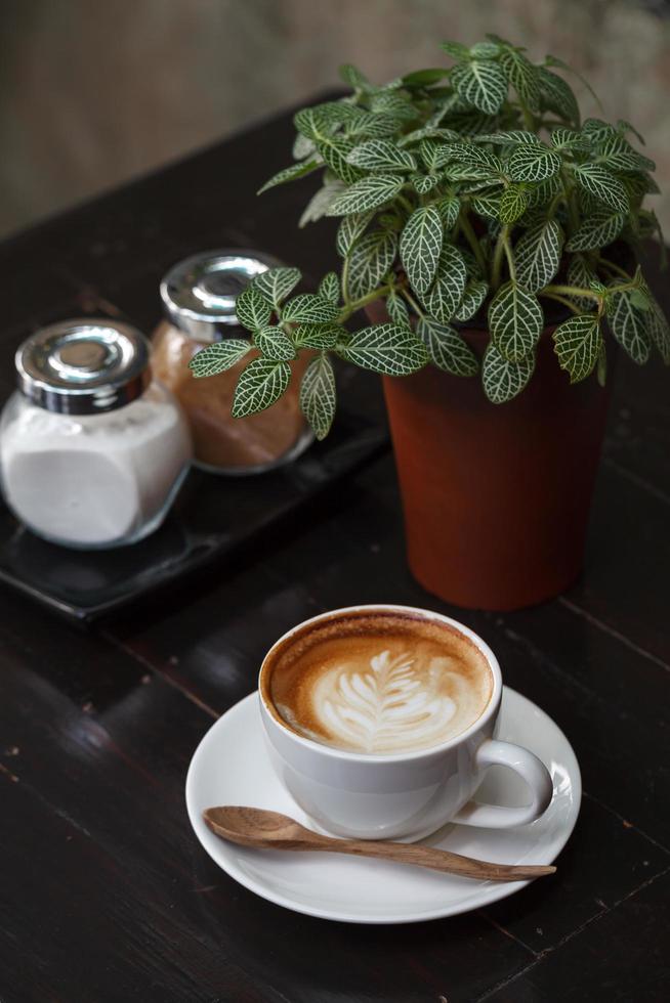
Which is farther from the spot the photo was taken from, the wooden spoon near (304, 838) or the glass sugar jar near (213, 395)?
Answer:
The glass sugar jar
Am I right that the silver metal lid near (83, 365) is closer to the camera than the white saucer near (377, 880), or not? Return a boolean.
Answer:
False
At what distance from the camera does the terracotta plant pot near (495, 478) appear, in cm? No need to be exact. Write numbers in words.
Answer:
Eighty-seven centimetres
